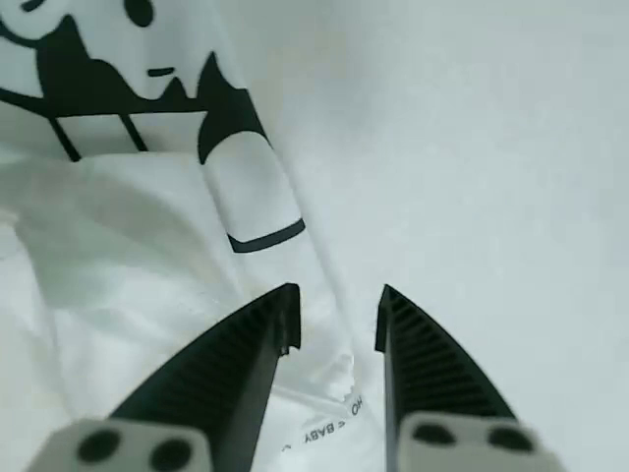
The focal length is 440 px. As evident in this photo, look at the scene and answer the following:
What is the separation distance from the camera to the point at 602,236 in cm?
20.7

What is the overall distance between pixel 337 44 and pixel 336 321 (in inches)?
4.17

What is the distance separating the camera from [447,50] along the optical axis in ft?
0.55

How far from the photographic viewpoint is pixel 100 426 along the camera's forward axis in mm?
75

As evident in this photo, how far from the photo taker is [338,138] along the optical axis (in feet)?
0.54

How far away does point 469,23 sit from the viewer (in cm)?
16.7

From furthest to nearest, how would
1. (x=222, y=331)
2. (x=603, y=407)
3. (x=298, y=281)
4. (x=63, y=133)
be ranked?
(x=603, y=407) → (x=298, y=281) → (x=63, y=133) → (x=222, y=331)

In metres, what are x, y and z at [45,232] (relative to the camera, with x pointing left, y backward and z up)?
(0.093, -0.149, 0.001)

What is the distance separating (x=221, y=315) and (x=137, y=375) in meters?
0.04

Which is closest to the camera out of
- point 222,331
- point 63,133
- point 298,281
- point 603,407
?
point 222,331

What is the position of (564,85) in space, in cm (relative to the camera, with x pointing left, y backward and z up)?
(-10.0, -18.5, 6.3)

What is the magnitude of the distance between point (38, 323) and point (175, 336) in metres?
0.05

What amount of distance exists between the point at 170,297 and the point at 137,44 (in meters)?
0.09

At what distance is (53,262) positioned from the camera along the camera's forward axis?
0.15 meters

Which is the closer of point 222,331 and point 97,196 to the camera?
point 222,331

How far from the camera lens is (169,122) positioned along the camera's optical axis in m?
0.15

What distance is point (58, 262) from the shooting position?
15.1 centimetres

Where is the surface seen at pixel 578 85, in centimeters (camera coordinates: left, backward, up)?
(-10.7, -18.6, 6.3)

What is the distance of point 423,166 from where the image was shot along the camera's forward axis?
17.4 cm

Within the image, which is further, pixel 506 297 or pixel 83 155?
pixel 506 297

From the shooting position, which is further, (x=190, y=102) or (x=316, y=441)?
(x=316, y=441)

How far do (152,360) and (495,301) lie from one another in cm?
14.7

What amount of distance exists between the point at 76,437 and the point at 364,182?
4.90 inches
